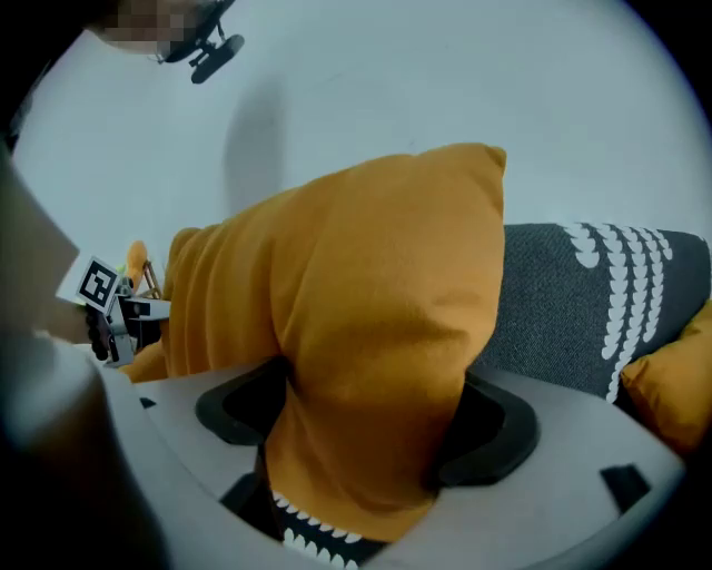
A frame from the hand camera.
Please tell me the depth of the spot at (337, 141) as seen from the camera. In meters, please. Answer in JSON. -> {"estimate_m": 0.287}
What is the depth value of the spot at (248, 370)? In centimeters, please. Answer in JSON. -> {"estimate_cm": 5.4}
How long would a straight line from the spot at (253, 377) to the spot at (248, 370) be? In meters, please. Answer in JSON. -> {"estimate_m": 0.004}
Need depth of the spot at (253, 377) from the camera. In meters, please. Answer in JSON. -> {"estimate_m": 0.051}
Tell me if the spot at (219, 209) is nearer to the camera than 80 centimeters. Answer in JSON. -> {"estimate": true}
